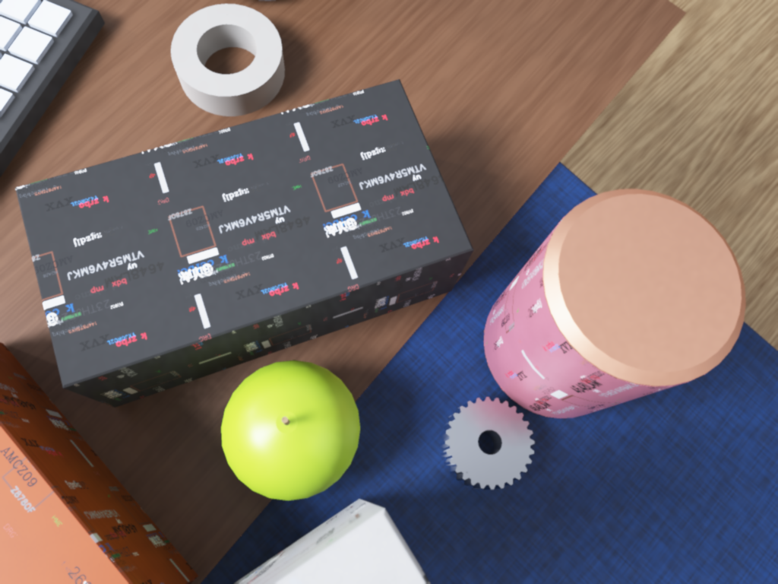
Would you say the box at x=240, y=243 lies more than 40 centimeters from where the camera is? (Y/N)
N
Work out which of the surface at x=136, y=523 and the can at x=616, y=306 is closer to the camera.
the can at x=616, y=306
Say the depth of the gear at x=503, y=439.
about 30.0 centimeters
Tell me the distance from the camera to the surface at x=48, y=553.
about 21.7 centimeters
